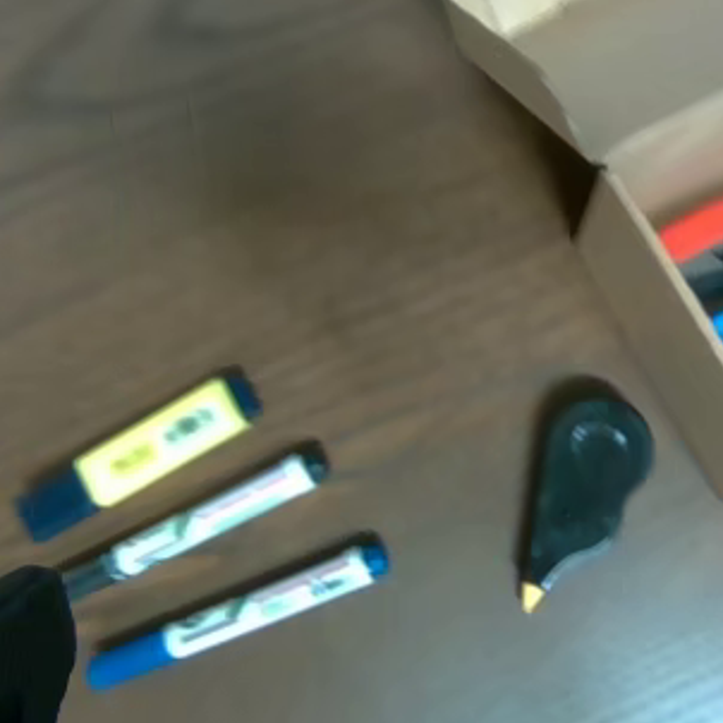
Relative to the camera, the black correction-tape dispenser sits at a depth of 330 millimeters.
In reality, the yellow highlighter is 28 millimeters wide.
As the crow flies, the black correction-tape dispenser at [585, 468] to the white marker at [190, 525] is 173 millimeters.
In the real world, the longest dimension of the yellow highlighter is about 116 millimeters.
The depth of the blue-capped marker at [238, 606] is 333 millimeters.
